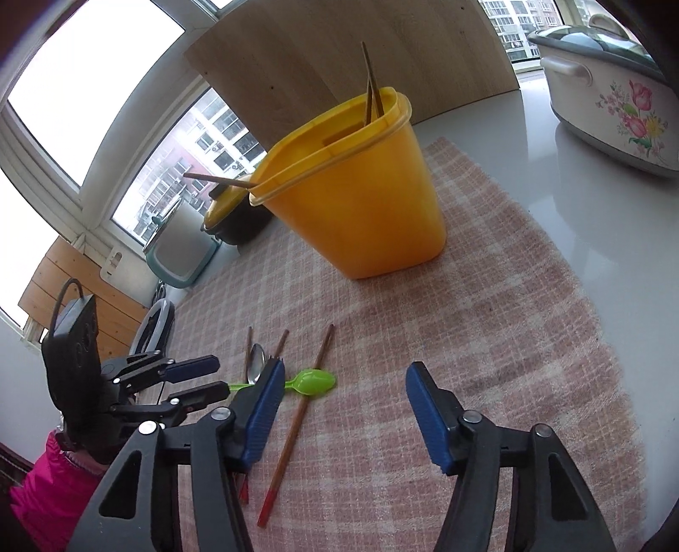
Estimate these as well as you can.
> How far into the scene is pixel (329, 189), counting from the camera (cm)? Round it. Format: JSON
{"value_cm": 17}
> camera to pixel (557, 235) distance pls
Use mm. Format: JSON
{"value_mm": 171}
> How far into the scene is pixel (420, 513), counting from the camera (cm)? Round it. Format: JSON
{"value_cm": 13}
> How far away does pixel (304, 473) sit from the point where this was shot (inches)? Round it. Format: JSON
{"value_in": 7}
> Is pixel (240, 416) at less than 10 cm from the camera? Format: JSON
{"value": true}
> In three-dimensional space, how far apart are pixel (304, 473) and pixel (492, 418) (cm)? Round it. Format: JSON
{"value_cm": 16}
